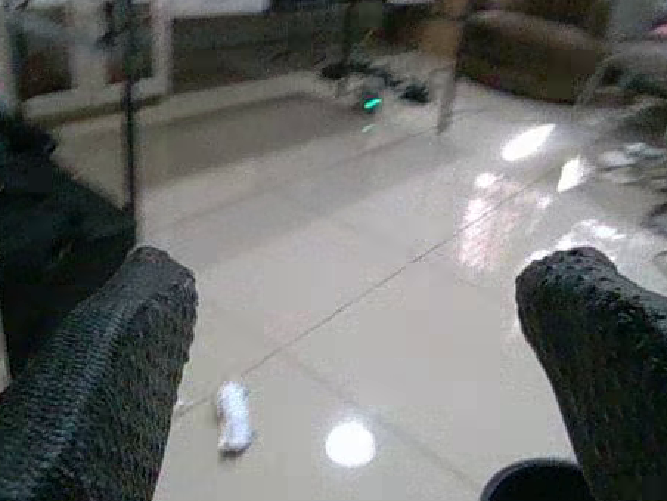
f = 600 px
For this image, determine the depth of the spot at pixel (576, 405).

About 8.8 centimeters

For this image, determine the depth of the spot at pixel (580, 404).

About 8.6 centimeters

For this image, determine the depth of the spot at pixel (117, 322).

About 7.2 centimeters

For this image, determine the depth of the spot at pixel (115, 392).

About 6.7 centimeters

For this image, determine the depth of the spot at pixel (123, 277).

About 9.0 centimeters

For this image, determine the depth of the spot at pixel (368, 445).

About 101.2 centimeters

